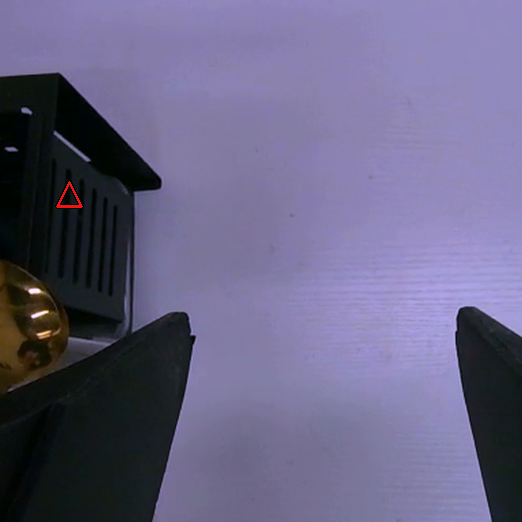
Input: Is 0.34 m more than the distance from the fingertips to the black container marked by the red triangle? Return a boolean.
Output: True
